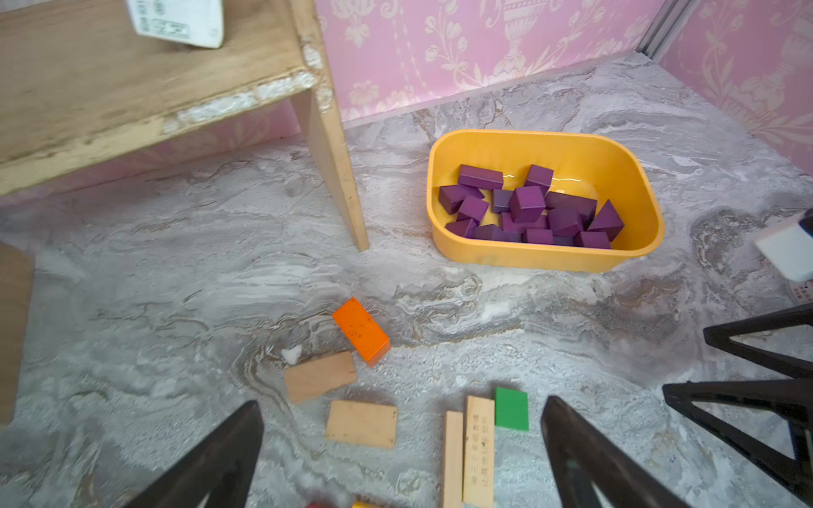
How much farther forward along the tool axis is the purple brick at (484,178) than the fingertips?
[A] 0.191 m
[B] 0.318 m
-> B
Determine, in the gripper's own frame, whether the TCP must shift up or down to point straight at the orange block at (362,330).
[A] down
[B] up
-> A
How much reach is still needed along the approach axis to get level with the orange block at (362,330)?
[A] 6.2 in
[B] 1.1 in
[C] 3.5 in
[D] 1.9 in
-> A
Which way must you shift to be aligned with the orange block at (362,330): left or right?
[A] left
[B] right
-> A
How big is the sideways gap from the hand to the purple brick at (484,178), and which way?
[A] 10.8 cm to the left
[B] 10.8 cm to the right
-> B
